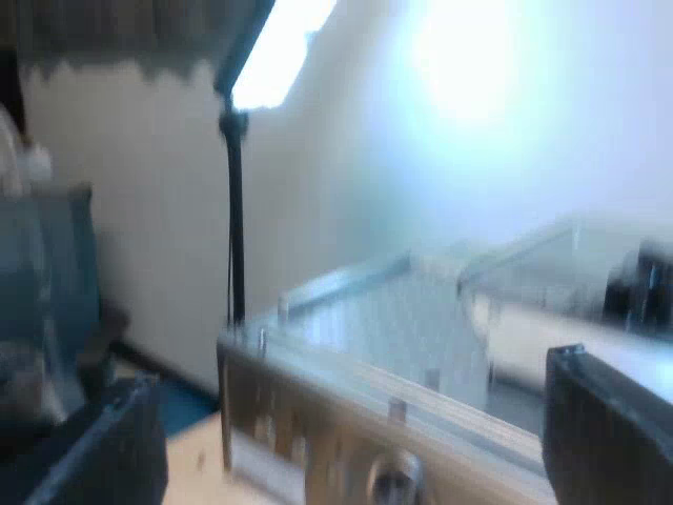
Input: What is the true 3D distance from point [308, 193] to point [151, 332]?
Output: ~124 cm
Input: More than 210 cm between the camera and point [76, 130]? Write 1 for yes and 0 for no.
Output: 1
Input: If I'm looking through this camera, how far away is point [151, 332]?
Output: ~260 cm
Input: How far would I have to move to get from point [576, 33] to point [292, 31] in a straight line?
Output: ~51 cm
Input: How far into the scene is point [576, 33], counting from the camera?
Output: ~115 cm
